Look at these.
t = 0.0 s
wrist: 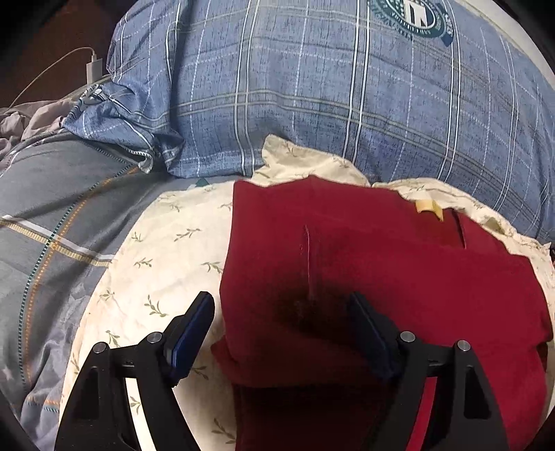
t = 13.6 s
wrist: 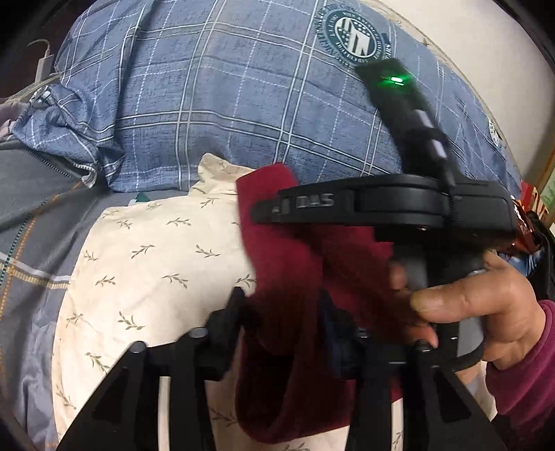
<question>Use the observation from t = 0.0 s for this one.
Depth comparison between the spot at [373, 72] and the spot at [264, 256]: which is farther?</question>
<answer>the spot at [373, 72]</answer>
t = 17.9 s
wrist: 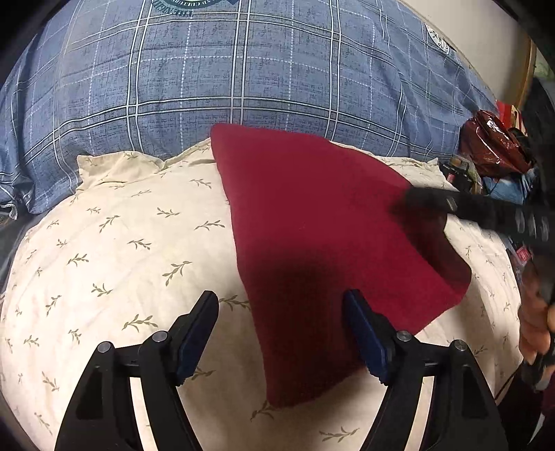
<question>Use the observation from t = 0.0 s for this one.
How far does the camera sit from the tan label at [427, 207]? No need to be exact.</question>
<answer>about 8 in</answer>
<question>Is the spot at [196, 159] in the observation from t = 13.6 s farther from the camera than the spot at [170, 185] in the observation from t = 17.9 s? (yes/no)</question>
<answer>yes</answer>
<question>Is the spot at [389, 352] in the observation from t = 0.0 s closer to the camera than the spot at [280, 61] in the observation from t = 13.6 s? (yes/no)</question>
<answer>yes</answer>
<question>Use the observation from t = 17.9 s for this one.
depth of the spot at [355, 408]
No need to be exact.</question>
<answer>about 4 in</answer>
